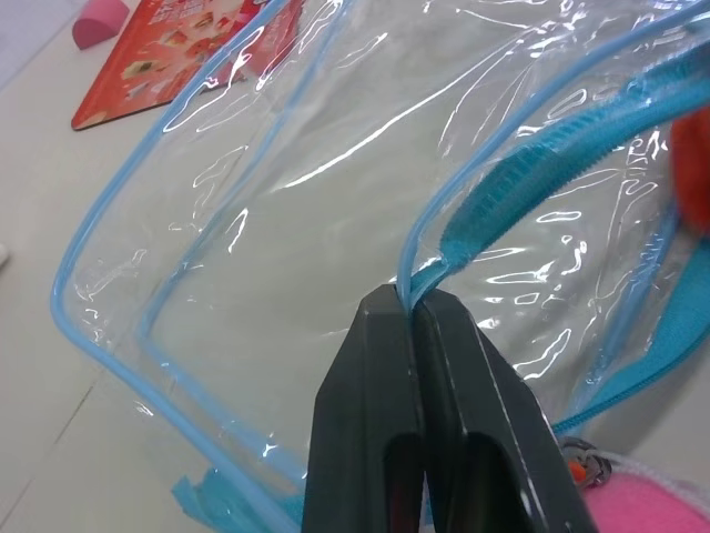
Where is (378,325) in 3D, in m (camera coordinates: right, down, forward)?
(0.004, 0.009, 0.073)

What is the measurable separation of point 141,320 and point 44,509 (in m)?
0.088

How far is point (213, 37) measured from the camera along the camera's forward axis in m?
0.360

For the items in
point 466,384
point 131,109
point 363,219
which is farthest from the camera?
point 131,109

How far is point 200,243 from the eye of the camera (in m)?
0.234

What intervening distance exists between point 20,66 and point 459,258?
63.3cm

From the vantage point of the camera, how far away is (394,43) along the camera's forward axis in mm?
264

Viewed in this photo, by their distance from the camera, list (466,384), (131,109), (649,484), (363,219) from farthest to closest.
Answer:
(131,109)
(363,219)
(649,484)
(466,384)

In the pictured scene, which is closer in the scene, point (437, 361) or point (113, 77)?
point (437, 361)

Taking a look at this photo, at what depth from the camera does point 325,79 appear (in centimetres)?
27.0

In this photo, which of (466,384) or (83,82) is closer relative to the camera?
(466,384)

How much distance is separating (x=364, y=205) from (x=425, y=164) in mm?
34

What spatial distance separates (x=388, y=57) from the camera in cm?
25.9

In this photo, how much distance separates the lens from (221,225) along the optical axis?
23.6 centimetres

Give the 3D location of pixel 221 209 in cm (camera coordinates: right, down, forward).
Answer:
(-7.2, -3.3, 24.3)

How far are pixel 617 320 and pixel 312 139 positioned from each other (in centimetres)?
17.7

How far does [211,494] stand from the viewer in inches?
6.12

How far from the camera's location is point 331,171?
0.227 metres

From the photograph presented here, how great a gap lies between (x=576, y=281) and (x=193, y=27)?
39.2cm

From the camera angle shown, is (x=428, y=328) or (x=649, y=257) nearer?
(x=428, y=328)

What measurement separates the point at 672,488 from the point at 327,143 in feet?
0.664

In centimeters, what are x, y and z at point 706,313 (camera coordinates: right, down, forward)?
(10.2, 1.3, 12.5)

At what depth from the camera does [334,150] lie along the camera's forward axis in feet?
0.767
